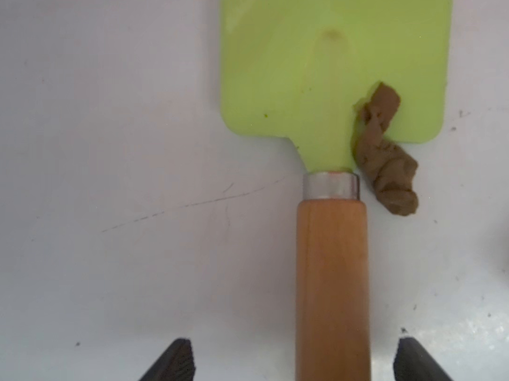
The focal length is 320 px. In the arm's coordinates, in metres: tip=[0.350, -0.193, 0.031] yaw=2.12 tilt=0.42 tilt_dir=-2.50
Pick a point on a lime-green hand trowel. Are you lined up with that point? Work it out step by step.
Lime-green hand trowel: pixel (334, 27)
Going straight down, the gripper lands at: (296, 358)
Error right in the image ≈ 0.011 m
Error up in the image ≈ 0.093 m
Image right, in the arm's axes = (cos(yaw), sin(yaw)) = (cos(2.12), sin(2.12)) = (-0.522, 0.853)
Image up, in the arm's axes = (-sin(yaw), cos(yaw)) = (-0.853, -0.522)
Move = error right × image right + error up × image up = 0.011 × (-0.522, 0.853) + 0.093 × (-0.853, -0.522) = (-0.085, -0.039) m
Target = tip + move = (0.350, -0.193) + (-0.085, -0.039) = (0.265, -0.232) m
Length of the move = √((-0.085)² + (-0.039)²) = 0.094 m
Lined up (within 0.02 m)? 0.094 ≥ 0.02, so no
